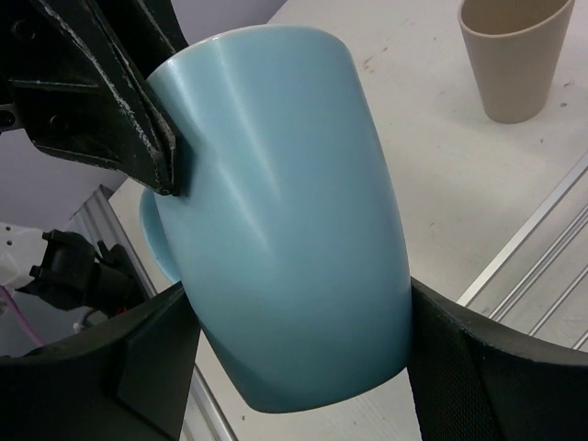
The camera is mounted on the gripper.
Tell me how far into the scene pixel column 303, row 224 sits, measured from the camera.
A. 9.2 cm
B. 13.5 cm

A. 9.2 cm

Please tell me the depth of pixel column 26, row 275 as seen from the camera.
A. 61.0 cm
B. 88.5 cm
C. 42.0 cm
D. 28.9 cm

C. 42.0 cm

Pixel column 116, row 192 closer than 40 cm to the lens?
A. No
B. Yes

A. No

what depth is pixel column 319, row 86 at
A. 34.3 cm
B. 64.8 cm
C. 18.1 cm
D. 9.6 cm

D. 9.6 cm

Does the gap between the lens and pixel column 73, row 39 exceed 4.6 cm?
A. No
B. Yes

B. Yes

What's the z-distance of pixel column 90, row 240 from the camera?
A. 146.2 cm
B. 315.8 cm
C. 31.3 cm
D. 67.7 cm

D. 67.7 cm

